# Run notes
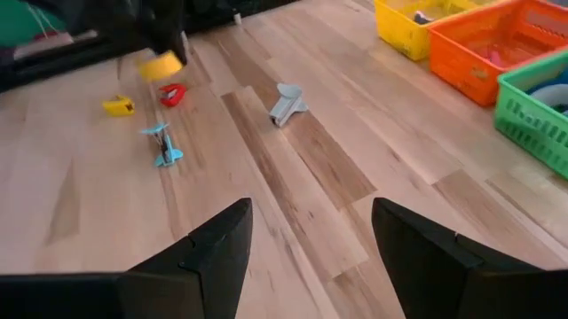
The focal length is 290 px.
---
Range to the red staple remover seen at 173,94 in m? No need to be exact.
approx. 0.39 m
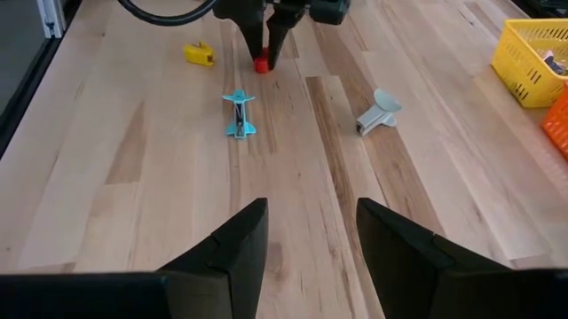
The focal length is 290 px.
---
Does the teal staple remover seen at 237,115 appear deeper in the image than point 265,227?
yep
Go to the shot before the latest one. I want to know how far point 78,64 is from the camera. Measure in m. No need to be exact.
approx. 0.49 m
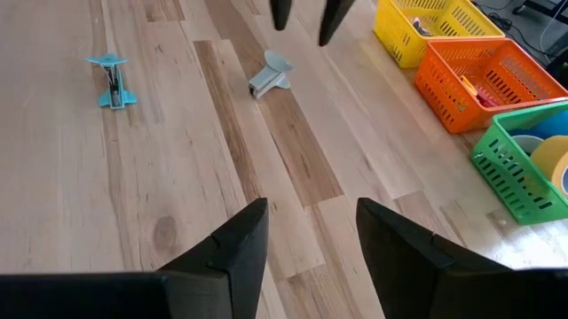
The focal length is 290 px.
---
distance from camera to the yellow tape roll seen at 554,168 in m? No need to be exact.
approx. 0.25 m
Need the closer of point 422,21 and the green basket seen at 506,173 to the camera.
the green basket seen at 506,173
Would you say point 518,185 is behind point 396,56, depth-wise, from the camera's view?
nope
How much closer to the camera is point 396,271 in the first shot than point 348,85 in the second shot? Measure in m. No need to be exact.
0.27 m
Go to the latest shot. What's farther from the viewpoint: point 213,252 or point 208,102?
point 208,102
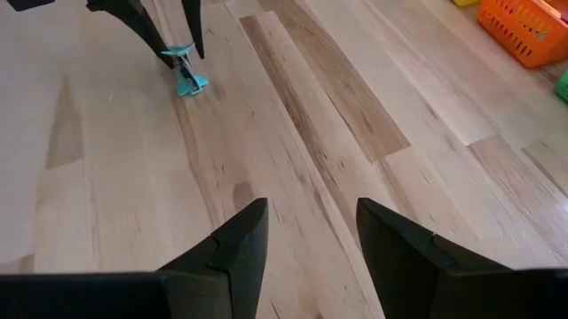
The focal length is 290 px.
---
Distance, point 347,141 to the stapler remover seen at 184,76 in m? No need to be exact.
approx. 0.17 m
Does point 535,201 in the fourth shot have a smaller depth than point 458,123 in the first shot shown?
yep
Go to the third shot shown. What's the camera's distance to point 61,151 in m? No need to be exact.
approx. 0.23 m
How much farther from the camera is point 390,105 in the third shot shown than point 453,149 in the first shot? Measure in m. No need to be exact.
0.06 m
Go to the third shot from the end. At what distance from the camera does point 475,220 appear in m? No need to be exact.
approx. 0.26 m
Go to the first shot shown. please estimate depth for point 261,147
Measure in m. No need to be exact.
approx. 0.32 m
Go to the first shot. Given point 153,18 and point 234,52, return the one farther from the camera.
point 234,52
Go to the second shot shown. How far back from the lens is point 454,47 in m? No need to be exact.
approx. 0.42 m
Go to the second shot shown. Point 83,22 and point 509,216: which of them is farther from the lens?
point 83,22
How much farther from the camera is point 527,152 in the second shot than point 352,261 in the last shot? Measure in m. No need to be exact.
0.10 m
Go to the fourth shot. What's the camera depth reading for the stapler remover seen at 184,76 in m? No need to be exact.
approx. 0.28 m
